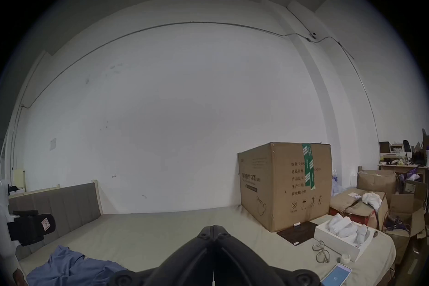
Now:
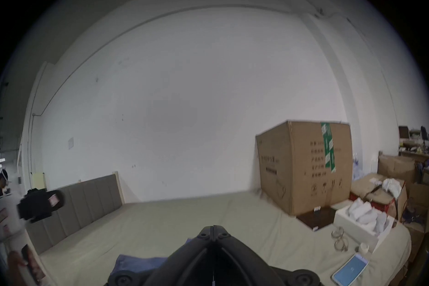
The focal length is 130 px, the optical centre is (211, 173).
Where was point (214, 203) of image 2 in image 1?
[195, 219]
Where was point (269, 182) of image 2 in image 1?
[250, 198]
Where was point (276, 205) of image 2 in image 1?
[256, 221]
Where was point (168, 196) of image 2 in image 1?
[148, 209]
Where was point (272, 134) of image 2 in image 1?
[254, 154]
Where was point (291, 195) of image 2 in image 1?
[271, 212]
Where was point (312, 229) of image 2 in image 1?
[292, 243]
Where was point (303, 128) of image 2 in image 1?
[285, 149]
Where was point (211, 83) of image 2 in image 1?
[198, 99]
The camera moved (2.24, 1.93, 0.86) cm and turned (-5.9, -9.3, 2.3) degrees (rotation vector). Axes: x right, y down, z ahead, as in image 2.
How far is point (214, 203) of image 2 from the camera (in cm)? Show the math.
In image 1: (195, 219)
Lens distortion: small
With the camera's turn undone = (195, 219) rotated by (5.9, 9.3, -2.3) degrees = (218, 204)
Parallax in x = 218 - 214 = 4 px, too small to triangulate
Estimated depth ≈ 98.9 cm
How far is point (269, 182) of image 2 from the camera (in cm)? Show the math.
In image 1: (250, 198)
Lens distortion: small
With the camera's turn undone = (250, 198) rotated by (5.9, 9.3, -2.3) degrees = (274, 183)
Parallax in x = 274 - 269 = 5 px, too small to triangulate
Estimated depth ≈ 92.7 cm
